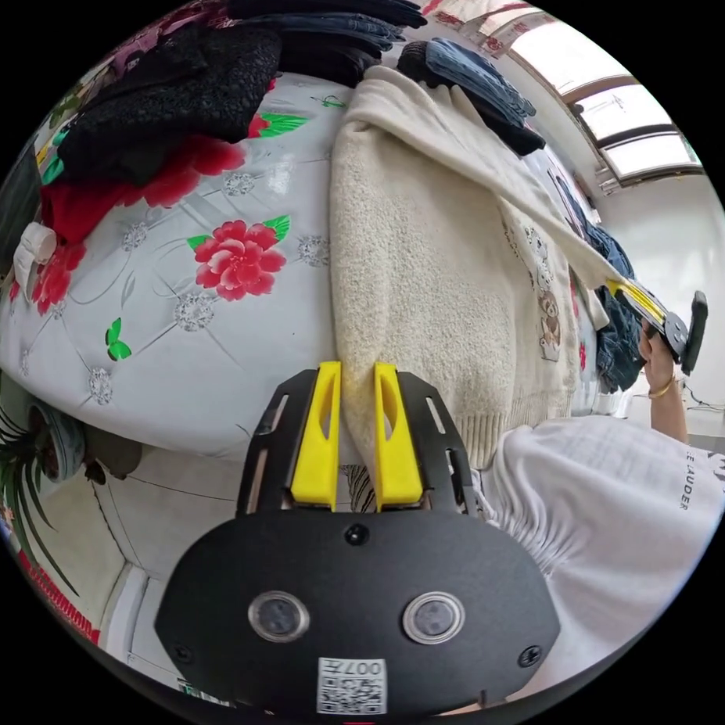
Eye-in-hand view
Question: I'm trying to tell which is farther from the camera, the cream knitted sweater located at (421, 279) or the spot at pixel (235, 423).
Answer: cream knitted sweater located at (421, 279)

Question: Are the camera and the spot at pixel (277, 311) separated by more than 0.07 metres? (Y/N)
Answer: Y

